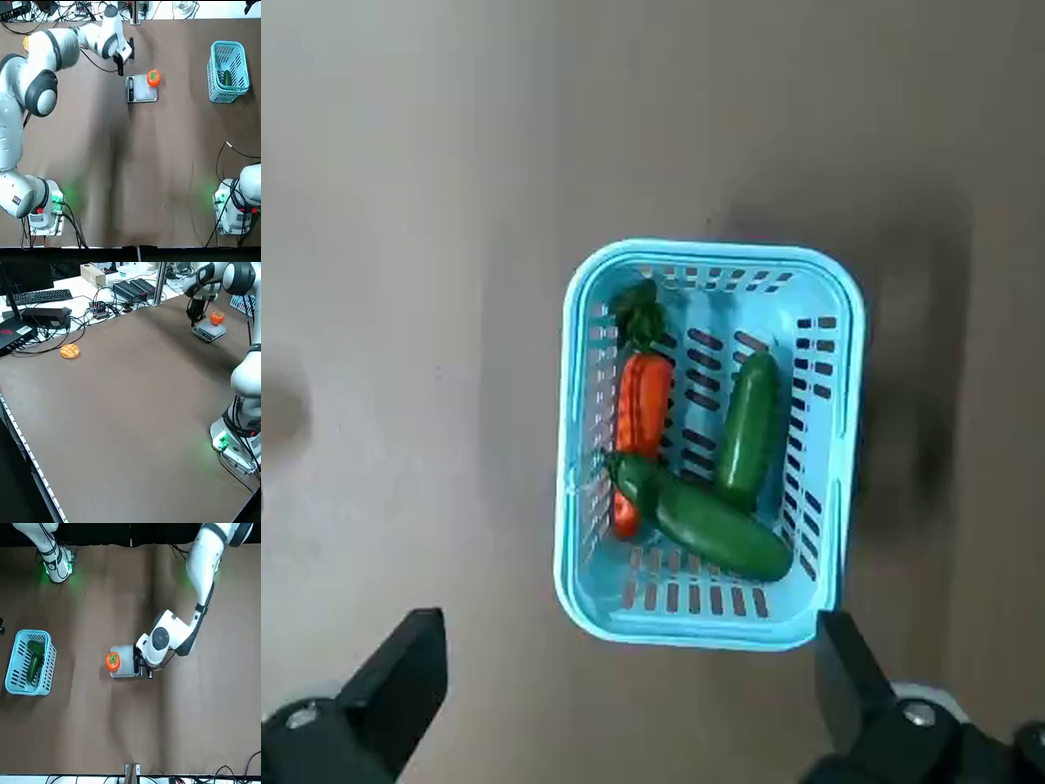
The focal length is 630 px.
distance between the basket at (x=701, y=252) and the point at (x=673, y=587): 10 inches
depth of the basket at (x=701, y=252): 16 inches
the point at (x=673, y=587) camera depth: 20 inches
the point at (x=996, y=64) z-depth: 21 inches
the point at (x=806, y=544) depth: 19 inches
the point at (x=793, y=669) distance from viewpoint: 23 inches
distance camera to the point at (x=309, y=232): 23 inches
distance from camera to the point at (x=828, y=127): 21 inches
